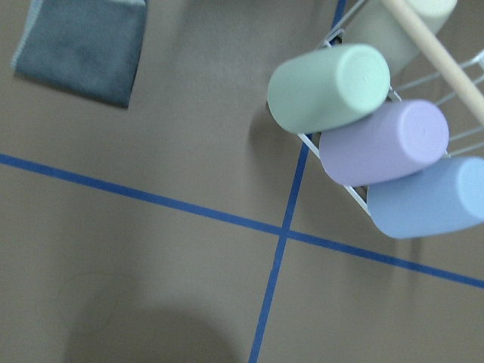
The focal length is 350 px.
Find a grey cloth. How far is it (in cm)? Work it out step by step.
Location: (79, 45)
Endpoints: (25, 27), (139, 55)
Span in the image = √((139 - 25)² + (55 - 27)²) = 117 px
True span ≈ 12.3 cm
Distance = focal length × true span / span in the image = 350 × 12.3 / 117 = 36.8 cm
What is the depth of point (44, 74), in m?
0.377
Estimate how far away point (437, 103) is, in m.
0.456
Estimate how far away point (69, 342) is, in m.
0.377
